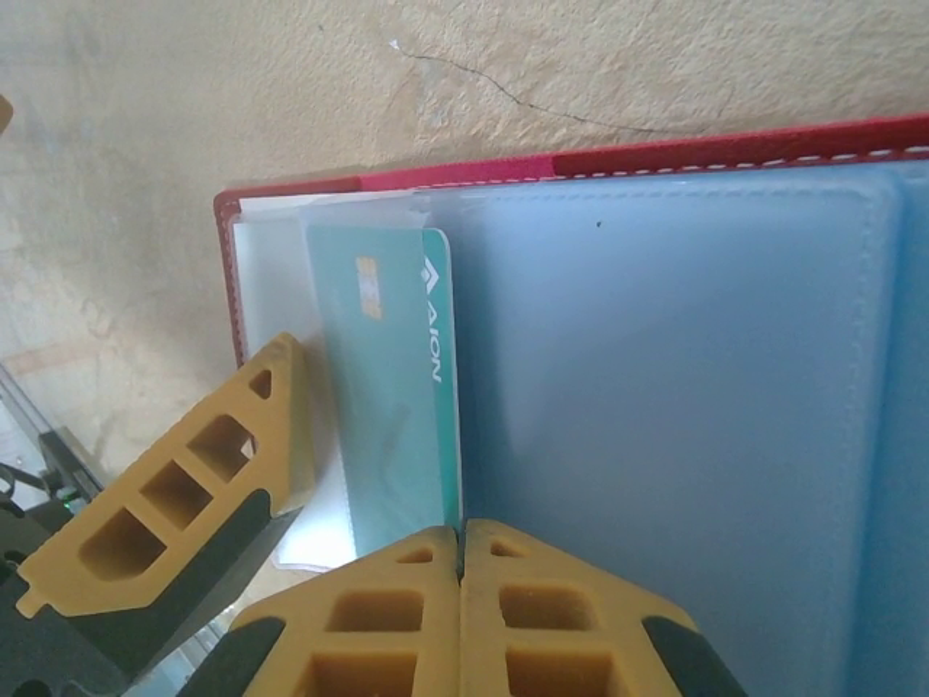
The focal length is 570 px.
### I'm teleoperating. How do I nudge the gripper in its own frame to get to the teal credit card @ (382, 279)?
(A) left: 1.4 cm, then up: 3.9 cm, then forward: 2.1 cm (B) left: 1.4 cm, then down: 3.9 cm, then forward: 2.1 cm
(A)

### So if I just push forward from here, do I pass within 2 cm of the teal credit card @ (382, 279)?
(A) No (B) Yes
(A)

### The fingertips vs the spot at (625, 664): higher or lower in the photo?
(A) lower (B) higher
(B)

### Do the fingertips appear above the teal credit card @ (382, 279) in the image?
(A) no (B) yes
(A)

